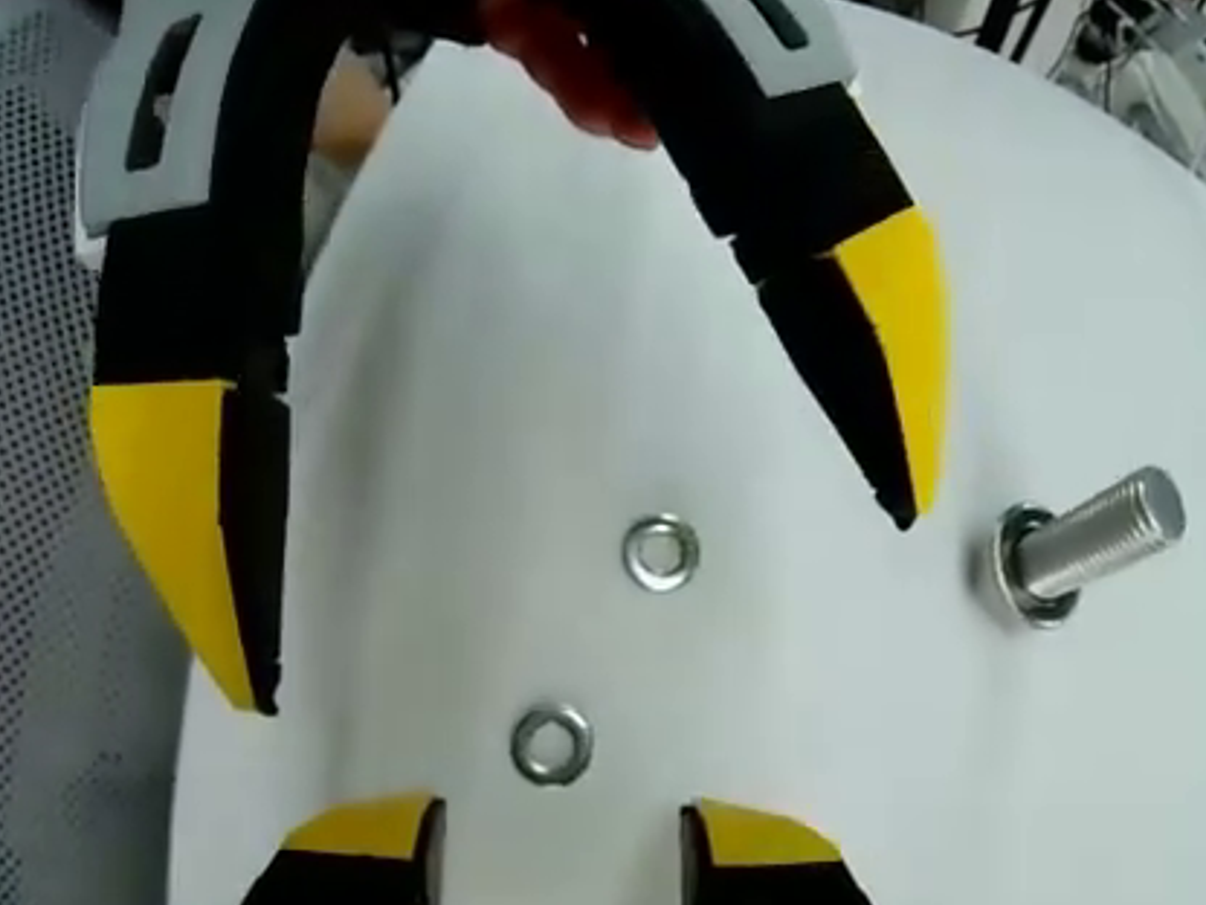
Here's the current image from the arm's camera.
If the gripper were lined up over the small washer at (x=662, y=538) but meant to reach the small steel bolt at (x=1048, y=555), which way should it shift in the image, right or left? Right
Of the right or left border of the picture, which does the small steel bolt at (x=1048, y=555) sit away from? Left
